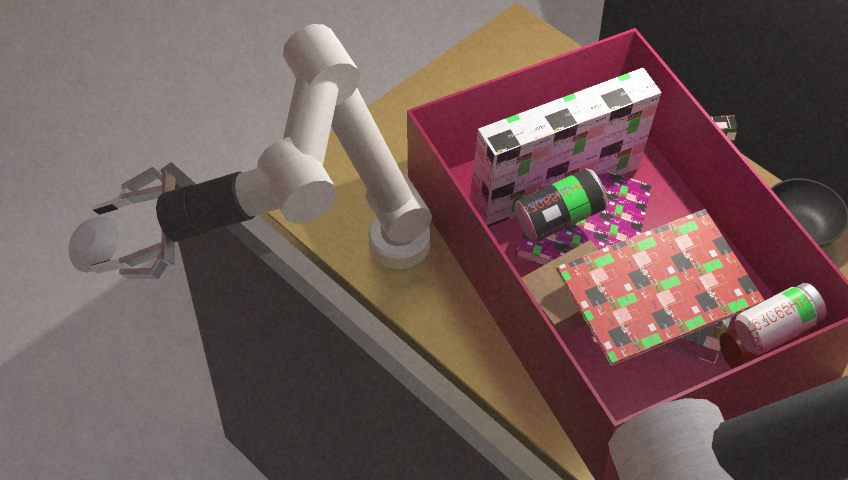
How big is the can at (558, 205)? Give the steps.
Real size: about 13.0 cm
Edge pixels: (520, 224), (602, 185)
Apparent size = sqrt((602 - 520)^2 + (224 - 185)^2) = 91 px
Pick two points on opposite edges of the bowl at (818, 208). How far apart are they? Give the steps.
Real size: about 11.3 cm
Edge pixels: (794, 179), (840, 234)
Apparent size = sqrt((840 - 794)^2 + (234 - 179)^2) = 72 px
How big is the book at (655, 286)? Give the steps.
Real size: about 24.0 cm
Edge pixels: (583, 316), (734, 254)
Apparent size = sqrt((734 - 583)^2 + (316 - 254)^2) = 163 px
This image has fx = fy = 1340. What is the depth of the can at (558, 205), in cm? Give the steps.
Distance from the camera = focal length * real size / apparent size = 1340 * 13.0 / 91 = 191.4 cm
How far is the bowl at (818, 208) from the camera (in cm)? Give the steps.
Distance from the camera = focal length * real size / apparent size = 1340 * 11.3 / 72 = 210.3 cm
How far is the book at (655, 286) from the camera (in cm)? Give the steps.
Distance from the camera = focal length * real size / apparent size = 1340 * 24.0 / 163 = 197.3 cm
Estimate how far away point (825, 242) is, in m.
2.014
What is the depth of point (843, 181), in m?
2.460
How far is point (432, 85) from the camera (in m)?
2.274
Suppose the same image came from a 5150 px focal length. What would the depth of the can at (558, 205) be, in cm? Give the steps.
Distance from the camera = focal length * real size / apparent size = 5150 * 13.0 / 91 = 735.7 cm
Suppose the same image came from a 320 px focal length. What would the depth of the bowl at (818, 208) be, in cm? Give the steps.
Distance from the camera = focal length * real size / apparent size = 320 * 11.3 / 72 = 50.2 cm
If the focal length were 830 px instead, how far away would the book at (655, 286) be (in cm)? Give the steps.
Distance from the camera = focal length * real size / apparent size = 830 * 24.0 / 163 = 122.2 cm
